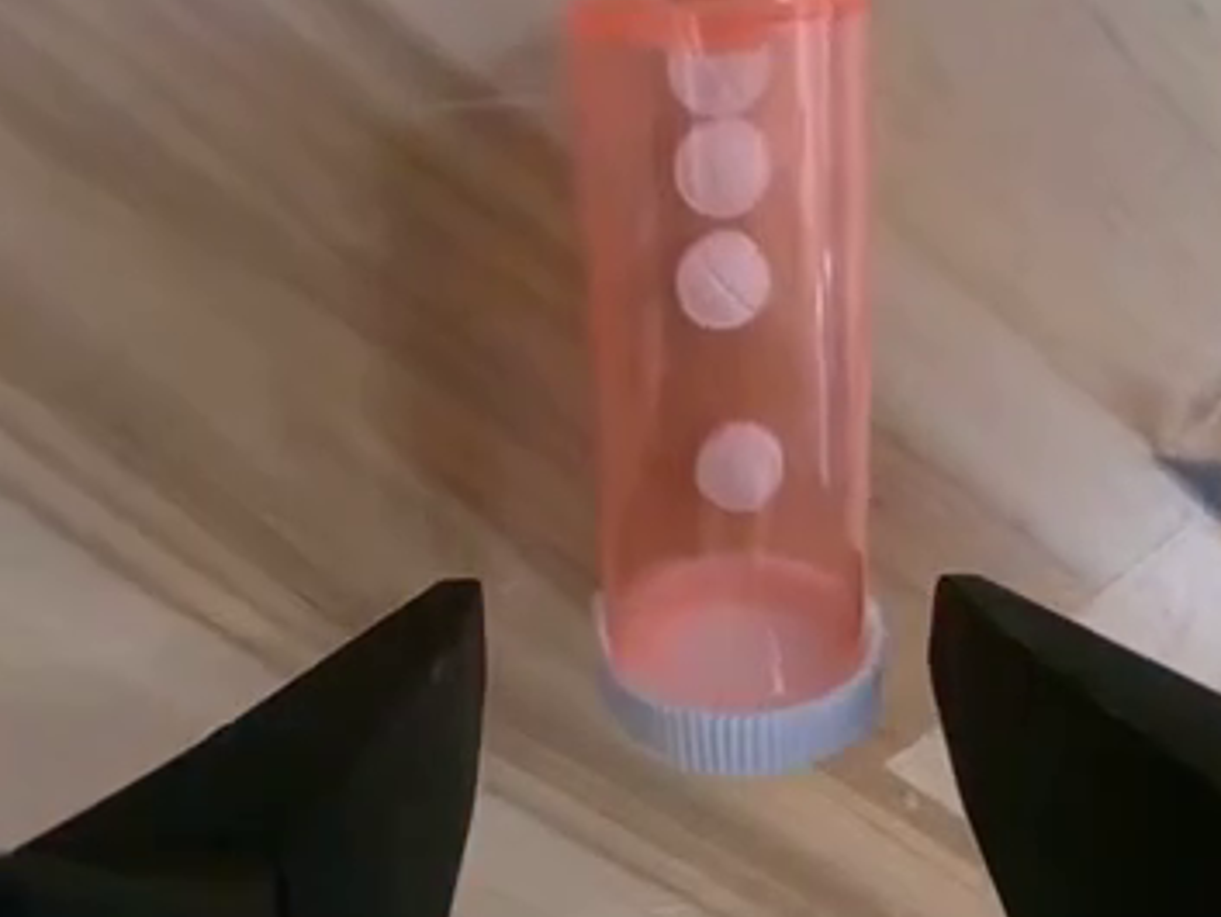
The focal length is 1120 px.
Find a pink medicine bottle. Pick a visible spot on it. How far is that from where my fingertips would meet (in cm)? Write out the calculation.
Where the fingertips would meet: at (726, 618), depth ≈ 10.9 cm
Pink medicine bottle: at (714, 60), depth ≈ 8.6 cm
Ahead = object depth - fingertip depth = 8.6 - 10.9 = -2.3 cm
Right of the fingertips ≈ -0.3 cm
Down from the fingertips ≈ -4.7 cm
Distance = √(ahead² + right² + down²) = √((-2.3)² + (-0.3)² + (-4.7)²) = 5.2 cm
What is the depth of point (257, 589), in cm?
11.8
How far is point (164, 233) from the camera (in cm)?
10.1
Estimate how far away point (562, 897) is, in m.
0.14
